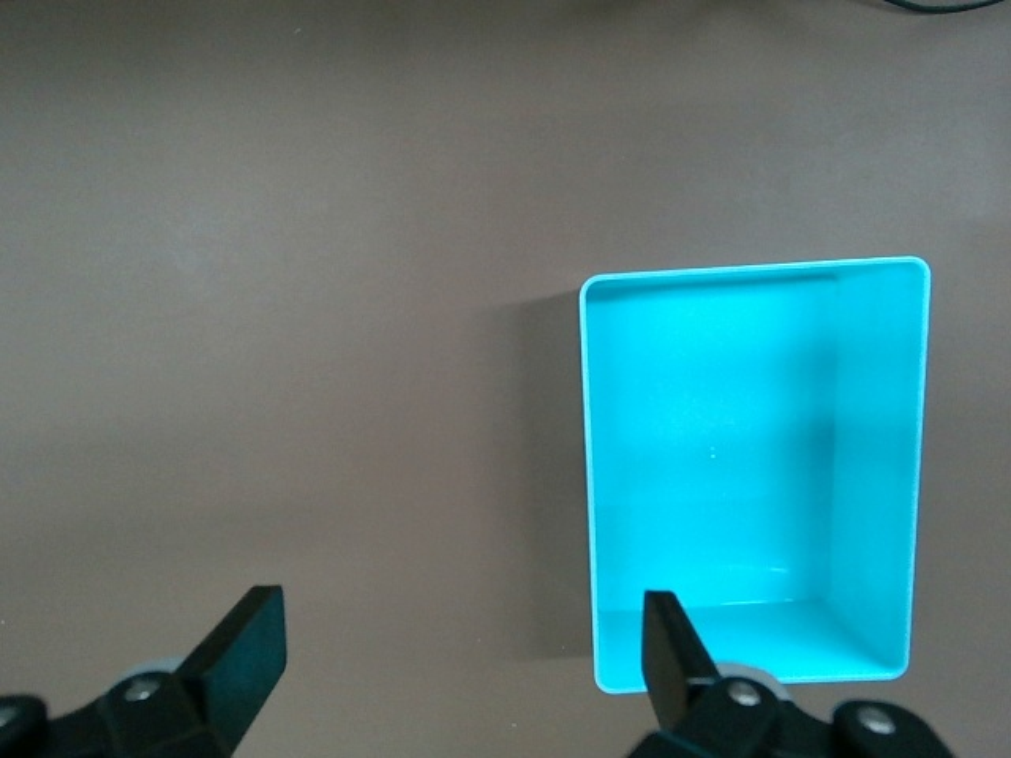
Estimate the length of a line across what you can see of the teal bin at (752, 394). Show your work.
Actual size ≈ 25.1 cm
Edges: (588, 482), (918, 469)
Size in pixels = √((918 - 588)² + (482 - 469)²) = 330 px
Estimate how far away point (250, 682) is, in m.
0.130
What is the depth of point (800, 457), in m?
0.536
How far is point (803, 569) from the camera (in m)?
0.550
